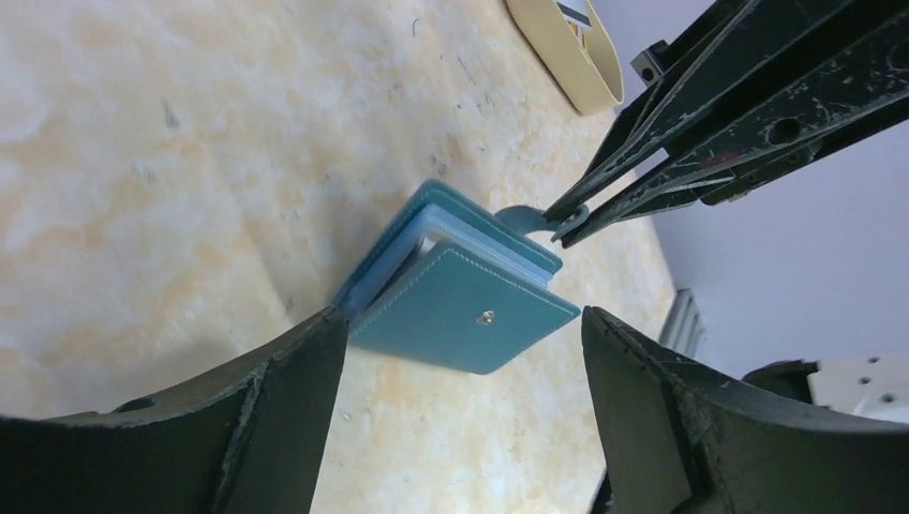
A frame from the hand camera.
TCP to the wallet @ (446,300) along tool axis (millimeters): 28
